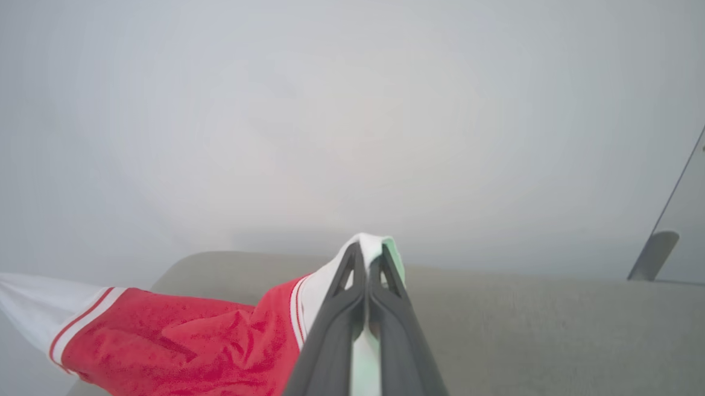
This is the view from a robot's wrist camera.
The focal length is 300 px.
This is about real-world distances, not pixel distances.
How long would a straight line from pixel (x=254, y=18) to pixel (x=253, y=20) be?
0.2 cm
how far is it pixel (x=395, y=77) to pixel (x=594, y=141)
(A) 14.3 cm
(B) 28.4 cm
B
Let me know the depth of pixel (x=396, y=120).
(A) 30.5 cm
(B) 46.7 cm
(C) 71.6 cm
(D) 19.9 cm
B
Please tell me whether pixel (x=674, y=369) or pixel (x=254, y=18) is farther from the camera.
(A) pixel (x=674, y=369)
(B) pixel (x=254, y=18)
B
